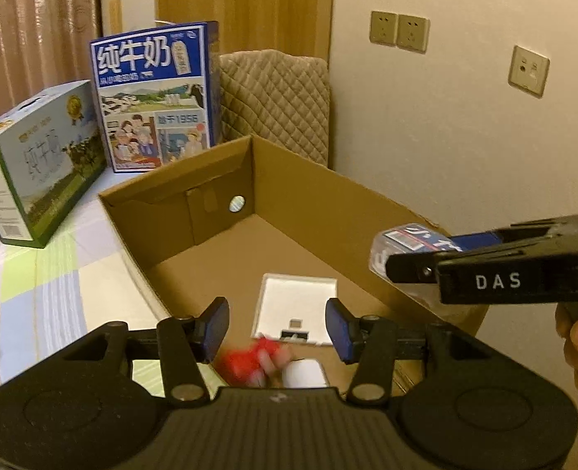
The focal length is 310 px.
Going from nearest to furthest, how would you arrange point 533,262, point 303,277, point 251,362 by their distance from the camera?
point 533,262, point 251,362, point 303,277

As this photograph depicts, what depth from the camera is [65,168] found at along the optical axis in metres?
0.43

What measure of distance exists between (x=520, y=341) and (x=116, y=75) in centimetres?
112.8

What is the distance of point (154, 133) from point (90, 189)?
17.2cm

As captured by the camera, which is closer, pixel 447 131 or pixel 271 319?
pixel 271 319

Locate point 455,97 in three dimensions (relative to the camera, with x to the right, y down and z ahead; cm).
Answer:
(38.7, -31.3, 58.9)

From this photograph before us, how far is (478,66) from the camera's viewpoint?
506 mm

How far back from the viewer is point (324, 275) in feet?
1.25

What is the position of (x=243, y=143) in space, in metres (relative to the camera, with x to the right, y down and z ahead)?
(-0.059, -0.117, 0.382)

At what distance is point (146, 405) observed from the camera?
5.2 cm

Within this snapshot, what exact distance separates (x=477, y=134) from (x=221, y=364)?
0.68 meters

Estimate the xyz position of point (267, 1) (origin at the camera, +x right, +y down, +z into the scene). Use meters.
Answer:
(-0.047, -0.558, 0.585)

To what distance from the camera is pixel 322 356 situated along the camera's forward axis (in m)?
0.30

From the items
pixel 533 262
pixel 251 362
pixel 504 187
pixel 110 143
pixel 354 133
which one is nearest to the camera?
pixel 533 262

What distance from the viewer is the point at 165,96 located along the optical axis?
46.5 cm

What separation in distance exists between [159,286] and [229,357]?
13.2 cm

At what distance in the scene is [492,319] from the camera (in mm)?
704

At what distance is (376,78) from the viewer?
0.73m

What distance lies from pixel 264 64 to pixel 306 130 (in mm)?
219

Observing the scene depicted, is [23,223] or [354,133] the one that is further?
[354,133]

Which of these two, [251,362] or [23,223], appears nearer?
[251,362]

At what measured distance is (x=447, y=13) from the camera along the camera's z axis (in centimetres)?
49.4

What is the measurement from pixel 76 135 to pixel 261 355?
499mm
